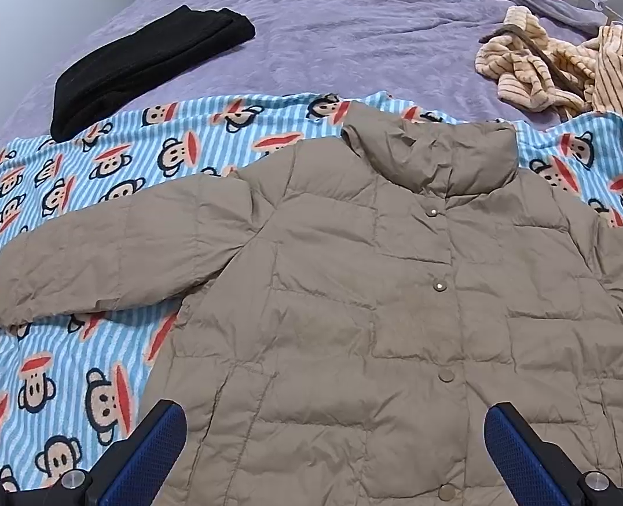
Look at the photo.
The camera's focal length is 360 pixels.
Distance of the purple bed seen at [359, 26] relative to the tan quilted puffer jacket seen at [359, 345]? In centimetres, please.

Approximately 72.7 centimetres.

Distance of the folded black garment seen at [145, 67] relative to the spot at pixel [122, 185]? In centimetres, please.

Approximately 30.8 centimetres.

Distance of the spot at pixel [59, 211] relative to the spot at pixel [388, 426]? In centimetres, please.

Approximately 53.6 centimetres.

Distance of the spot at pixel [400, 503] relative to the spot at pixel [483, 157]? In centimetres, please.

Approximately 39.5 centimetres.

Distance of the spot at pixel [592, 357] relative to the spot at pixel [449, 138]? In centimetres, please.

Approximately 31.6 centimetres.

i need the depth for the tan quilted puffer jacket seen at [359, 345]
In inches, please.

I'd estimate 11.9 inches.

